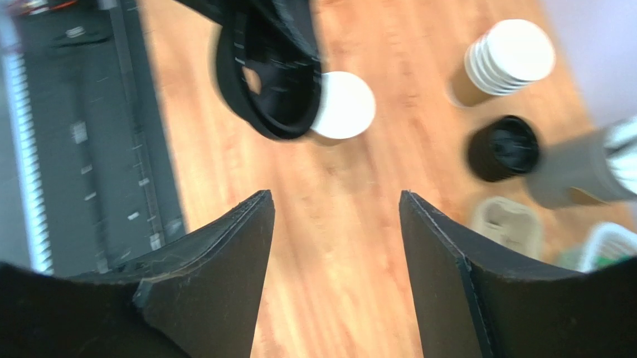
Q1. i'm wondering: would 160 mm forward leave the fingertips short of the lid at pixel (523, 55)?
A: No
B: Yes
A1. B

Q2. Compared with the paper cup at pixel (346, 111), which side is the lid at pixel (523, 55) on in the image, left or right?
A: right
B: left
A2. A

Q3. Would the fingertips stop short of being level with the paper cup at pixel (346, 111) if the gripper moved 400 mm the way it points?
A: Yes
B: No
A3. B

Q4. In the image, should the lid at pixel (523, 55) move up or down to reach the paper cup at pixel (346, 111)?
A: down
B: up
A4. A

